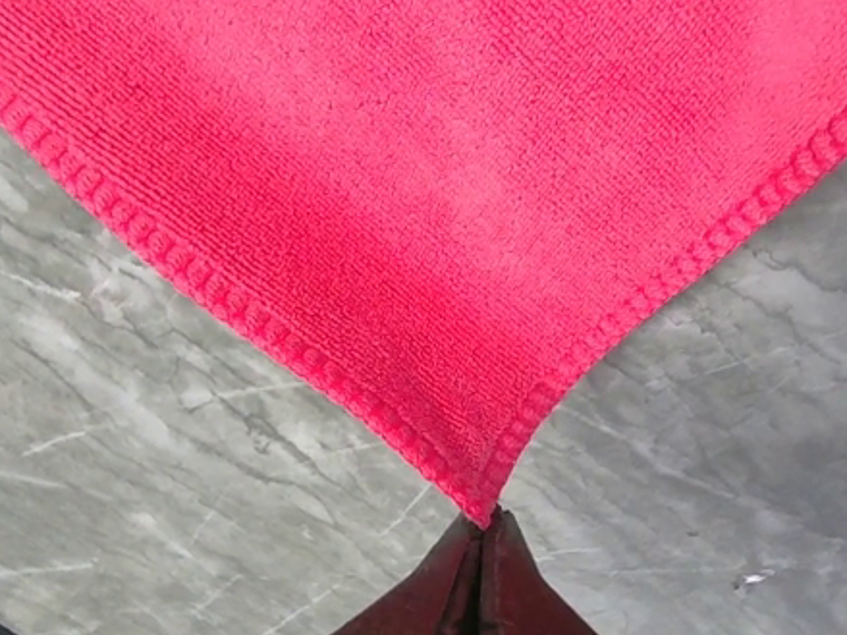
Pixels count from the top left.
[request] Please estimate the fingertips' distance from the red towel located at x=435, y=186. I need it in centimetres. Return JSON.
[reply] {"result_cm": 6.4}
